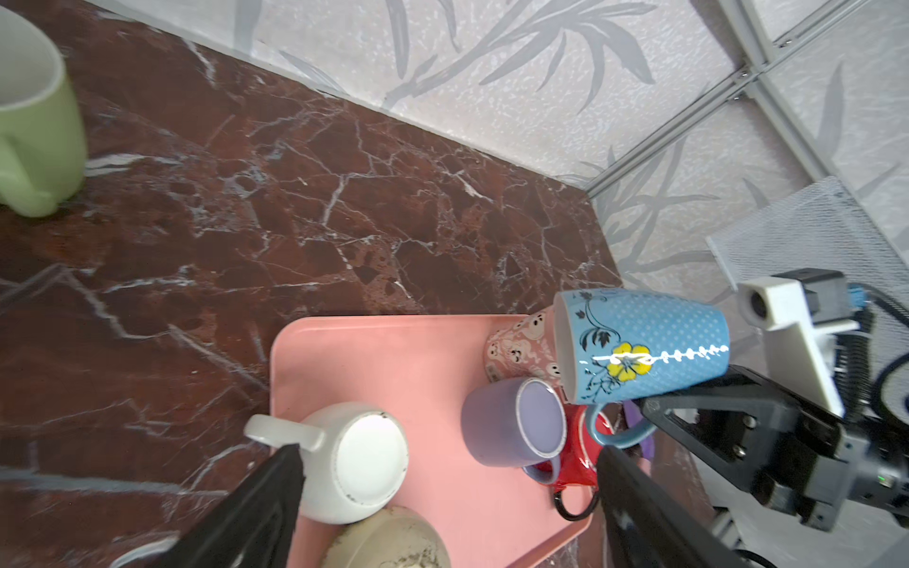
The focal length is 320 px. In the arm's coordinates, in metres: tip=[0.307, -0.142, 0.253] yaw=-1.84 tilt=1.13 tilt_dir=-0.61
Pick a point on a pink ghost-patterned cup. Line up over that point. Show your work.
Pink ghost-patterned cup: at (519, 353)
Spot straight below the gripper: (319, 477)
Offset right in the image ≈ 0.214 m
Offset up in the image ≈ 0.123 m
Image right, in the arm's axes = (cos(yaw), sin(yaw)) = (cos(-1.84), sin(-1.84)) = (-0.266, -0.964)
Image up, in the arm's axes = (-sin(yaw), cos(yaw)) = (0.964, -0.266)
Move = offset right × image right + offset up × image up = 0.214 × (-0.266, -0.964) + 0.123 × (0.964, -0.266) = (0.062, -0.239) m
New position = tip + move = (0.307, -0.142) + (0.062, -0.239) = (0.369, -0.381) m
Distance to move = √(0.062² + (-0.239)²) = 0.247 m
Lined up before the move (within 0.02 m)? 0.247 ≥ 0.02, so no
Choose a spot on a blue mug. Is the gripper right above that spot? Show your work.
Blue mug: at (639, 344)
Spot straight below the gripper: (319, 477)
Offset right in the image ≈ 0.159 m
Offset up in the image ≈ 0.072 m
Image right, in the arm's axes = (cos(yaw), sin(yaw)) = (cos(-1.84), sin(-1.84)) = (-0.266, -0.964)
Image up, in the arm's axes = (-sin(yaw), cos(yaw)) = (0.964, -0.266)
Move = offset right × image right + offset up × image up = 0.159 × (-0.266, -0.964) + 0.072 × (0.964, -0.266) = (0.027, -0.172) m
New position = tip + move = (0.307, -0.142) + (0.027, -0.172) = (0.334, -0.314) m
Distance to move = √(0.027² + (-0.172)²) = 0.174 m
Lined up (within 0.02 m)? 0.174 ≥ 0.02, so no
